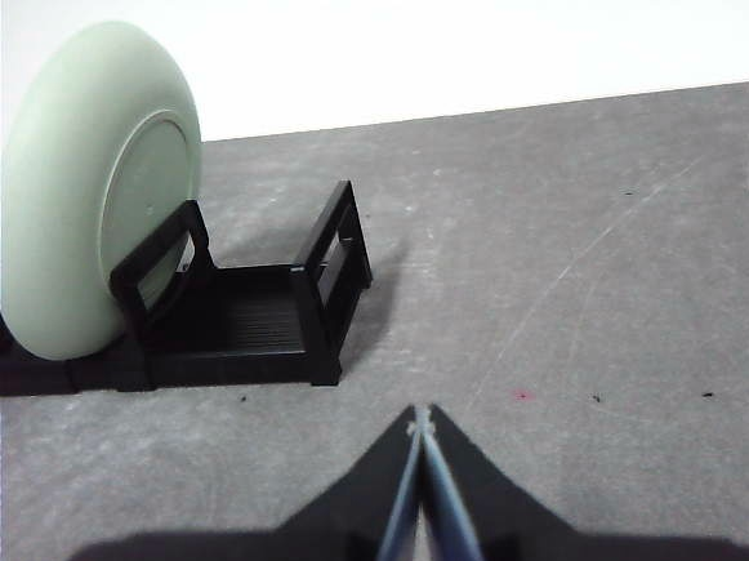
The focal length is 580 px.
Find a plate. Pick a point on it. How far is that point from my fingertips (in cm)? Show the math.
Where the fingertips would meet: pixel (422, 419), depth ≈ 13.4 cm
Plate: pixel (101, 155), depth ≈ 28.5 cm
Ahead = object depth − fingertip depth = 28.5 − 13.4 = 15.1 cm
Right of the fingertips ≈ -15.7 cm
Down from the fingertips ≈ -10.0 cm
Distance = √(ahead² + right² + down²) = √(15.1² + (-15.7)² + (-10.0)²) = 24.0 cm
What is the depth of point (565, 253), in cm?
42.5
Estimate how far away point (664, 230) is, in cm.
43.1
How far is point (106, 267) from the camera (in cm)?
31.5
